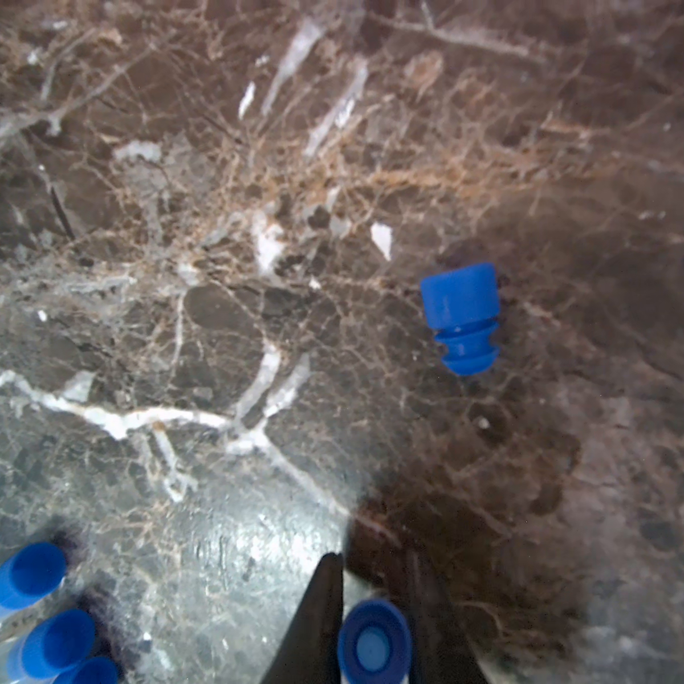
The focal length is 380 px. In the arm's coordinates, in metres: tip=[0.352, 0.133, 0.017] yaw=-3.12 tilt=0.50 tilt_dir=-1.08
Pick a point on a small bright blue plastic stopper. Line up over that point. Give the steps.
Small bright blue plastic stopper: pixel (28, 575)
Going straight down, the gripper lands at: (369, 570)
Gap right in the image ≈ -0.104 m
Gap up in the image ≈ -0.014 m
Image right, in the arm's axes = (cos(yaw), sin(yaw)) = (cos(-3.12), sin(-3.12)) = (-1.000, -0.022)
Image up, in the arm's axes = (-sin(yaw), cos(yaw)) = (0.022, -1.000)
Move = gap right × image right + gap up × image up = -0.104 × (-1.000, -0.022) + (-0.014) × (0.022, -1.000) = (0.104, 0.016) m
Target = tip + move = (0.352, 0.133) + (0.104, 0.016) = (0.456, 0.149) m
Distance to move = √(0.104² + 0.016²) = 0.105 m
Lined up before moving (within 0.02 m)? 0.105 ≥ 0.02, so no
